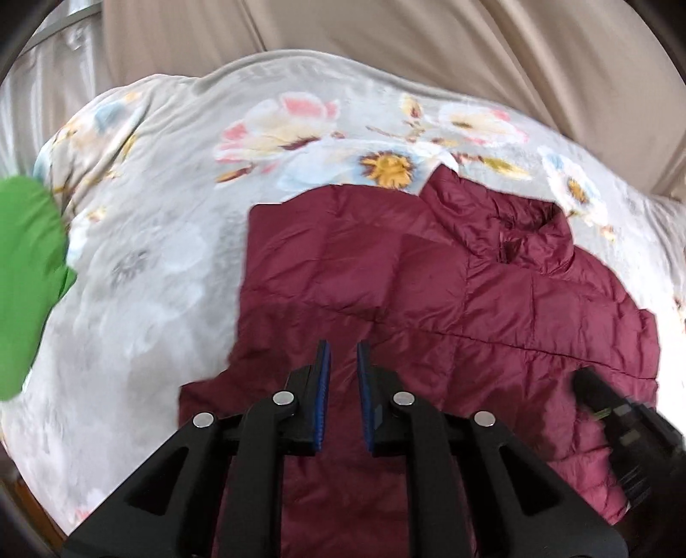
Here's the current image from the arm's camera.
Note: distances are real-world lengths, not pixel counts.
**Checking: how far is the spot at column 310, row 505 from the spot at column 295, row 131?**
Approx. 43.1 centimetres.

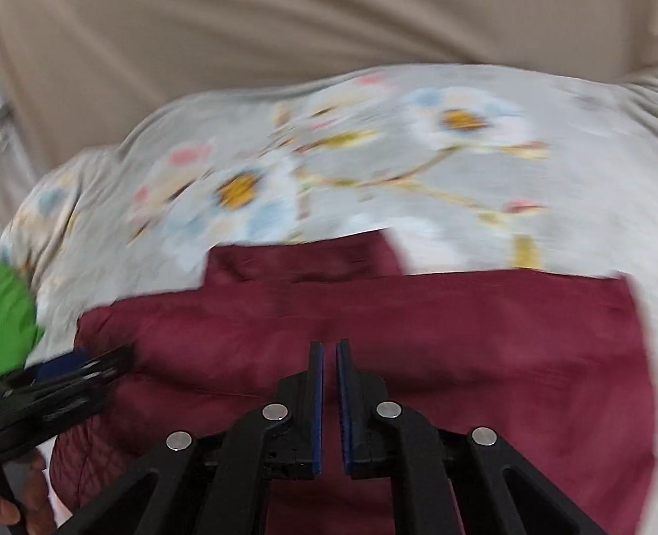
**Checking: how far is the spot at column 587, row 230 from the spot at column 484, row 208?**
Approx. 11.4 centimetres.

